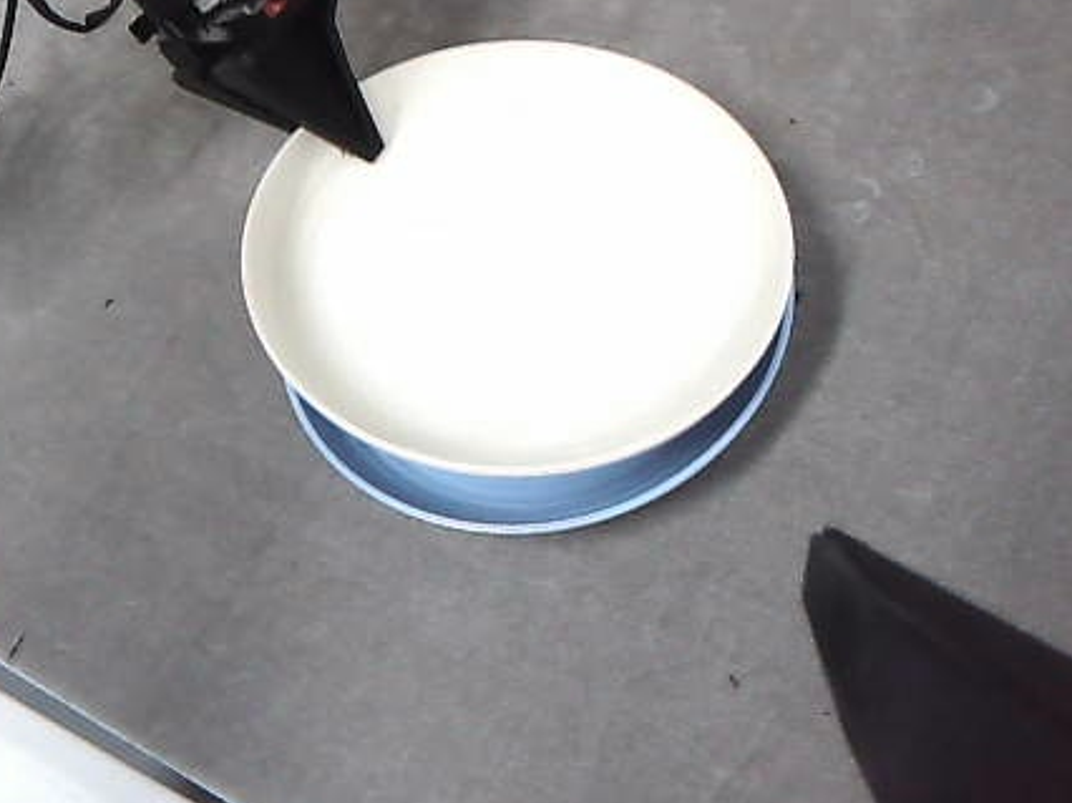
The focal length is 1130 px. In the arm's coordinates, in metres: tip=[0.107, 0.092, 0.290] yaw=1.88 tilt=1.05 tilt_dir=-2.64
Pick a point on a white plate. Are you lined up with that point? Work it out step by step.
White plate: pixel (527, 293)
Going straight down, the gripper lands: below the image
Gap right in the image ≈ -0.021 m
Gap up in the image ≈ 0.217 m
Image right, in the arm's axes = (cos(yaw), sin(yaw)) = (cos(1.88), sin(1.88)) = (-0.304, 0.953)
Image up, in the arm's axes = (-sin(yaw), cos(yaw)) = (-0.953, -0.304)
Move = gap right × image right + gap up × image up = -0.021 × (-0.304, 0.953) + 0.217 × (-0.953, -0.304) = (-0.200, -0.086) m
Target = tip + move = (0.107, 0.092) + (-0.200, -0.086) = (-0.093, 0.006) m
Length of the move = √((-0.200)² + (-0.086)²) = 0.218 m
Lined up (within 0.02 m)? 0.218 ≥ 0.02, so no
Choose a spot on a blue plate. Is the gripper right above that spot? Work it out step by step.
Blue plate: pixel (449, 499)
Going straight down, the gripper lands: below the image
Gap right in the image ≈ -0.057 m
Gap up in the image ≈ 0.137 m
Image right, in the arm's axes = (cos(yaw), sin(yaw)) = (cos(1.88), sin(1.88)) = (-0.304, 0.953)
Image up, in the arm's axes = (-sin(yaw), cos(yaw)) = (-0.953, -0.304)
Move = gap right × image right + gap up × image up = -0.057 × (-0.304, 0.953) + 0.137 × (-0.953, -0.304) = (-0.113, -0.096) m
Target = tip + move = (0.107, 0.092) + (-0.113, -0.096) = (-0.006, -0.004) m
Length of the move = √((-0.113)² + (-0.096)²) = 0.148 m
Lined up (within 0.02 m)? 0.148 ≥ 0.02, so no
